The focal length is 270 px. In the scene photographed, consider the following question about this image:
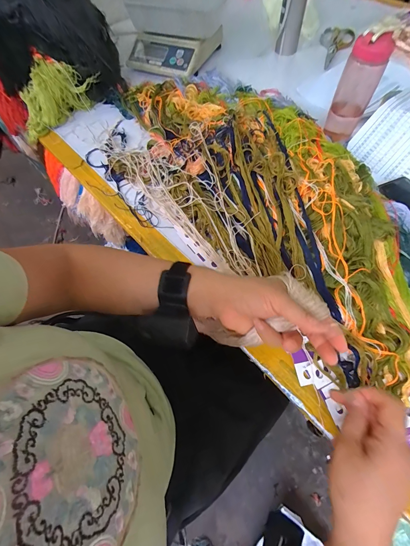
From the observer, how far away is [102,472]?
20.5 cm

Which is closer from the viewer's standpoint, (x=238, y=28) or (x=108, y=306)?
(x=108, y=306)

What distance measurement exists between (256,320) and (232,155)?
33.3 cm

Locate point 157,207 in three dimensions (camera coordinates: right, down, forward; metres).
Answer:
(-0.093, -0.130, 0.523)

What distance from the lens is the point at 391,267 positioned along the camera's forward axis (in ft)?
1.332

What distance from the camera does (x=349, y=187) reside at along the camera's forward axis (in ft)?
1.414

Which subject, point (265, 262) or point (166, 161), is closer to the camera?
point (265, 262)

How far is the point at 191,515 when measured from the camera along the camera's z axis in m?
0.433

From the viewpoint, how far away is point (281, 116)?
516 millimetres

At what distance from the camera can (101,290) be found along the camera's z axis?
1.058 feet

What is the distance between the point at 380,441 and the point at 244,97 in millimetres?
643

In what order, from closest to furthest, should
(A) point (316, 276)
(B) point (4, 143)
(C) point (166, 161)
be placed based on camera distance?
1. (A) point (316, 276)
2. (C) point (166, 161)
3. (B) point (4, 143)

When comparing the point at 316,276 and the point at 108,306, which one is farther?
the point at 316,276

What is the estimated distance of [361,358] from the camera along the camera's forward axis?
1.163 ft

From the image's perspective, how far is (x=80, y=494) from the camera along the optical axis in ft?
0.616

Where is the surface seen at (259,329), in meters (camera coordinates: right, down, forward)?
(0.063, 0.066, 0.311)

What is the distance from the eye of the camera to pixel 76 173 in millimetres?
591

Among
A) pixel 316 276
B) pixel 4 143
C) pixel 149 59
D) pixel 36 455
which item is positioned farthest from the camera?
pixel 4 143

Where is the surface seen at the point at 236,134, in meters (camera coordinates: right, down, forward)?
(0.059, -0.263, 0.503)

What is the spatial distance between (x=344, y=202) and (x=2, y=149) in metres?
1.950

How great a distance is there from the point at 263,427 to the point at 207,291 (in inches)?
13.40

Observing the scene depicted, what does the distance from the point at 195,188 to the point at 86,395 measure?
0.391 meters

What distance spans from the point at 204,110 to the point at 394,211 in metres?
0.432
